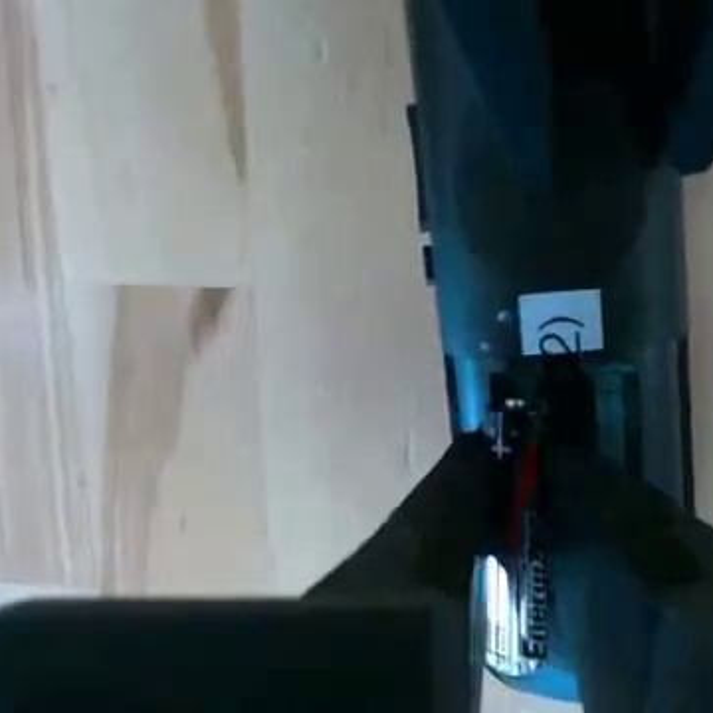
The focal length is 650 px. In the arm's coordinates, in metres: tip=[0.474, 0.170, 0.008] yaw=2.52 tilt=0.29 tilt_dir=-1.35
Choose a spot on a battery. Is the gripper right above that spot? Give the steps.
Battery: pixel (515, 583)
Spot straight below the gripper: (516, 468)
Offset right in the picture ≈ 0.002 m
Offset up in the picture ≈ -0.011 m
Picture right, in the arm's axes = (cos(yaw), sin(yaw)) = (cos(2.52), sin(2.52)) = (-0.813, 0.582)
Picture up, in the arm's axes = (-sin(yaw), cos(yaw)) = (-0.582, -0.813)
Move = offset right · picture right + offset up · picture up = 0.002 · (-0.813, 0.582) + (-0.011) · (-0.582, -0.813) = (0.005, 0.010) m
New position = tip + move = (0.474, 0.170) + (0.005, 0.010) = (0.479, 0.180) m
Distance to move = √(0.005² + 0.010²) = 0.011 m
Lined up (within 0.02 m)? 0.011 < 0.02, so yes
